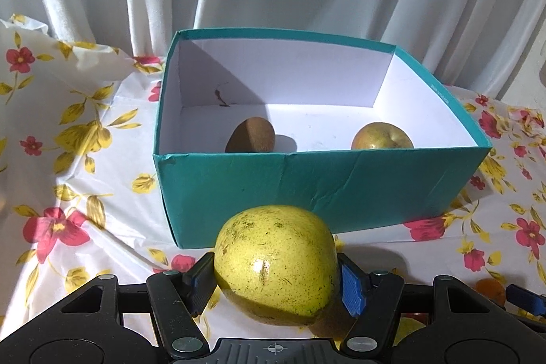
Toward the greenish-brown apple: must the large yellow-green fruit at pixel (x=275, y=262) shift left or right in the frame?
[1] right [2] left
[1] right
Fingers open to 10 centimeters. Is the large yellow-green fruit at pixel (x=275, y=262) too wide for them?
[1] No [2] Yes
[1] No
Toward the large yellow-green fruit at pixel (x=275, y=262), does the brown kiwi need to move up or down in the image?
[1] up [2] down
[2] down
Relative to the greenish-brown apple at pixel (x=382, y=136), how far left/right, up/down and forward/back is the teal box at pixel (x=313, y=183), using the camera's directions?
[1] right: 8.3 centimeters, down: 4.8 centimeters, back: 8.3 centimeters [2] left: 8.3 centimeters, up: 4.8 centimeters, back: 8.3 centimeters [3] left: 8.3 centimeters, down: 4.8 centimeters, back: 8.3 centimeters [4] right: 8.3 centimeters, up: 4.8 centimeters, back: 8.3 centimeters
[3] left: 8.3 centimeters, down: 4.8 centimeters, back: 8.3 centimeters
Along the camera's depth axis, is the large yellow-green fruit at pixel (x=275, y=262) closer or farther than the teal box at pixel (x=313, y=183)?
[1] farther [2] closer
[2] closer
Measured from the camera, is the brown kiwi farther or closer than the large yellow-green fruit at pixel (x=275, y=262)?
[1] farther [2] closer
[1] farther
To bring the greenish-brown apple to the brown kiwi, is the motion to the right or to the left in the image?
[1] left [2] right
[1] left
